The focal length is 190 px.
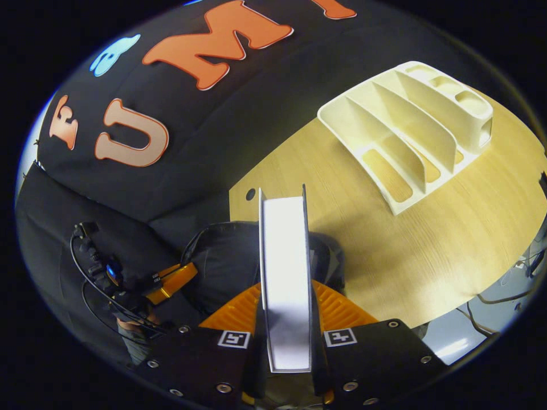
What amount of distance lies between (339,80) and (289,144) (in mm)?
358

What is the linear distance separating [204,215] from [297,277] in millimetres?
955

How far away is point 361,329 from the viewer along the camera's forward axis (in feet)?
0.19

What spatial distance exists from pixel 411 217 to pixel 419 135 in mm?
212

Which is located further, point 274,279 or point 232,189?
point 232,189

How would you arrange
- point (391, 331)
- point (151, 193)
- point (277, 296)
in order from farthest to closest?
point (151, 193) > point (277, 296) > point (391, 331)

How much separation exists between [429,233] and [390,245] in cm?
8.9

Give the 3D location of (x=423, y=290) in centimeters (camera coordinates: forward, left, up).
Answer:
(21.2, -27.3, -17.6)

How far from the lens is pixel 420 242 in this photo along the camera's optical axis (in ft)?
0.85

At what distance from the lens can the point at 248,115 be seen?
0.55 metres

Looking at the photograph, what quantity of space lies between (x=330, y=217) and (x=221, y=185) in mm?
577

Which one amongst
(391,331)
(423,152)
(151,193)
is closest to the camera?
(391,331)

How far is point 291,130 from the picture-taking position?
2.175ft

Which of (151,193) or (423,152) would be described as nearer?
(423,152)

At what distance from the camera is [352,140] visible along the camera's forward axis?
39.3 cm

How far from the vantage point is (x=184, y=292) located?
0.28 metres

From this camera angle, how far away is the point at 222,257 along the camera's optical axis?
12.08 inches

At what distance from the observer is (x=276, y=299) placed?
112 mm

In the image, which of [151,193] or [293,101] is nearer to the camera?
[293,101]

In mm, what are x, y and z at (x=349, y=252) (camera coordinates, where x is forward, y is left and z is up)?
(364, -166, -118)

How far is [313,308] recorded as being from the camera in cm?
9.7

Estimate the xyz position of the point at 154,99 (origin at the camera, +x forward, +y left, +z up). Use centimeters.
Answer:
(38.1, 37.3, 37.2)

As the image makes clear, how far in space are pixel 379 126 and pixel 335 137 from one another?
0.820ft
